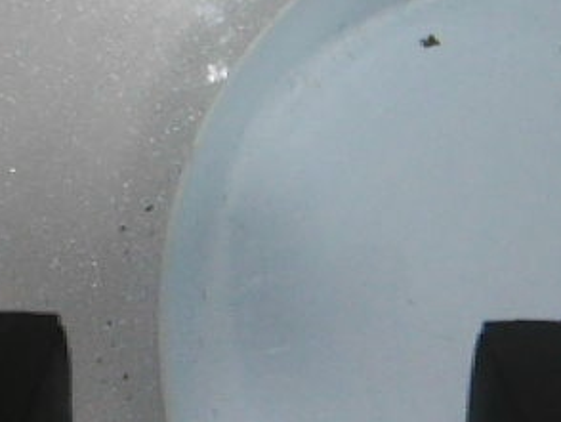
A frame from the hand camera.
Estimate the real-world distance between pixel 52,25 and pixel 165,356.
I get 3.3 inches.
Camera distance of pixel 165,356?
Looks like 7.4 inches.
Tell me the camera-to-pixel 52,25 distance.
Depth: 8.5 inches.
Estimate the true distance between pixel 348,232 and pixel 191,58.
The distance is about 2.1 inches.
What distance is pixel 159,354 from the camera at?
Pixel 159,354 sits about 8.0 inches away.
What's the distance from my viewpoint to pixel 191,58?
It's about 8.5 inches away.
